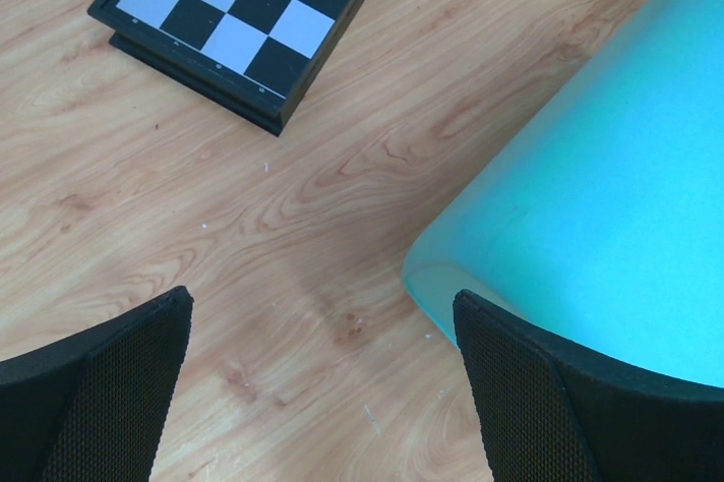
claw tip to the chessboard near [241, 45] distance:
9 inches
